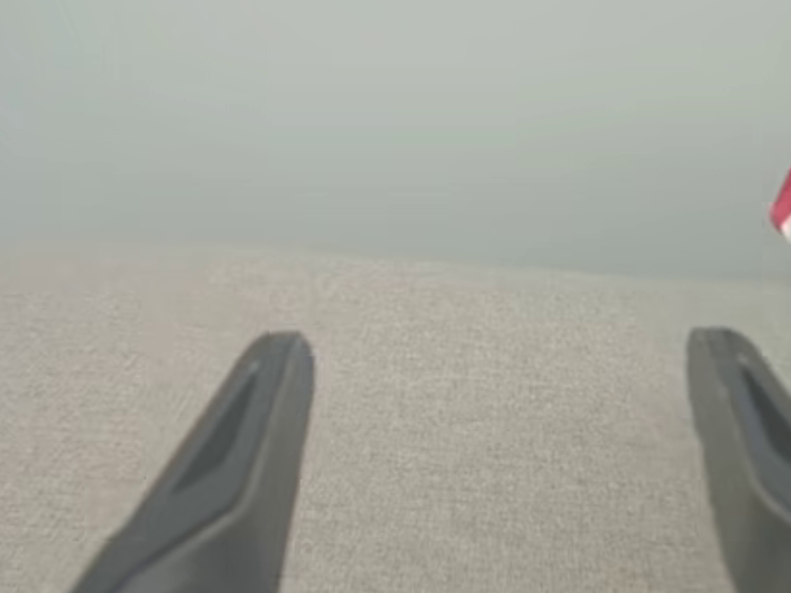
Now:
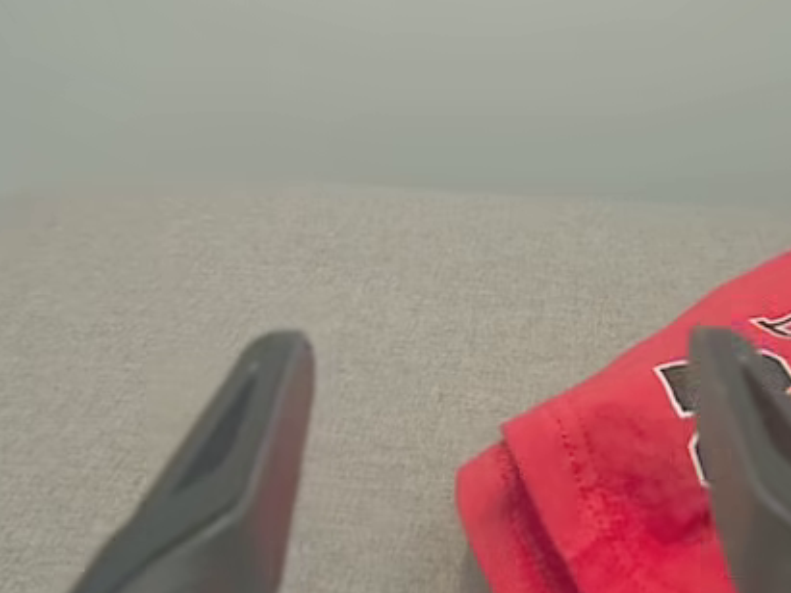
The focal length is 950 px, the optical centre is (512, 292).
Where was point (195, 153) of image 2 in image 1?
[119, 211]
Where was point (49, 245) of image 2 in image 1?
out of view
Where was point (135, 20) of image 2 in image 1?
[63, 80]
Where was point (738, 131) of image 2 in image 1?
[650, 201]
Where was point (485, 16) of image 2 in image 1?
[411, 86]
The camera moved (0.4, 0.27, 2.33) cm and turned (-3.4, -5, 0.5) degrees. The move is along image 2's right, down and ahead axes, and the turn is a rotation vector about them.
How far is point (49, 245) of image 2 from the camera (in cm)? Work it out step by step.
In image 1: out of view, so can't triangulate
Estimated depth: about 40.7 cm
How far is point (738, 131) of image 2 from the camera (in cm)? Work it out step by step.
In image 1: (650, 201)
Lens distortion: small
Corrected for the turn = (650, 201) rotated by (3.4, 5, -0.5) degrees = (736, 140)
Shift in y = 140 - 131 = 9 px, too small to triangulate
Estimated depth: about 70.8 cm
